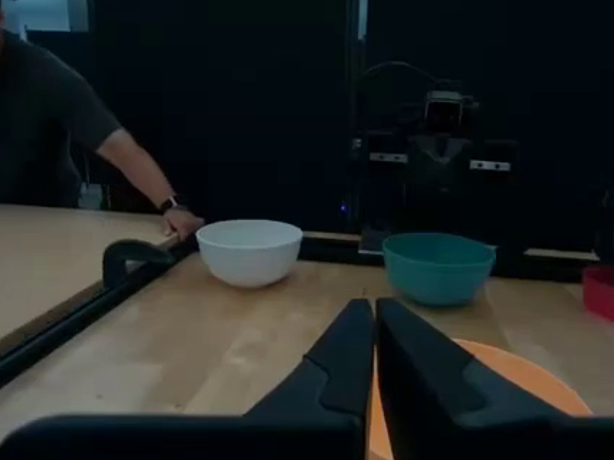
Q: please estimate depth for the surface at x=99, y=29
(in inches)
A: 40.6 inches
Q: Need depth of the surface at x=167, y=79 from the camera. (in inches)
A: 40.1 inches
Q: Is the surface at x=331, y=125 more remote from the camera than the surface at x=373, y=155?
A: yes
